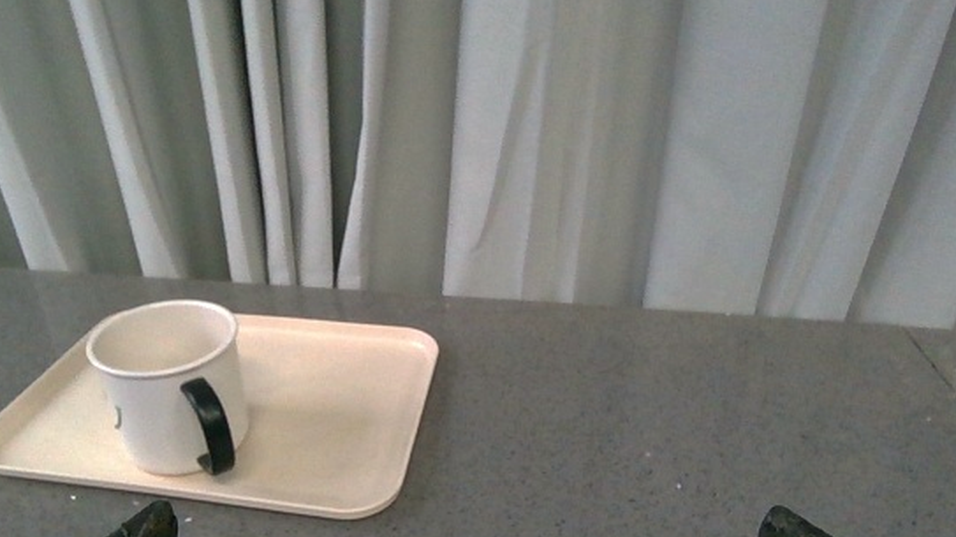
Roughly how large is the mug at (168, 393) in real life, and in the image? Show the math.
True size ~ 11.7 cm
Edge pixels: (157, 304), (178, 473)
Size in the image = sqrt((178 - 157)**2 + (473 - 304)**2) = 170 px
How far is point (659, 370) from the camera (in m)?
0.573
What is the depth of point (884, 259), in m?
0.591
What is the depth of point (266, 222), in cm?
67.6
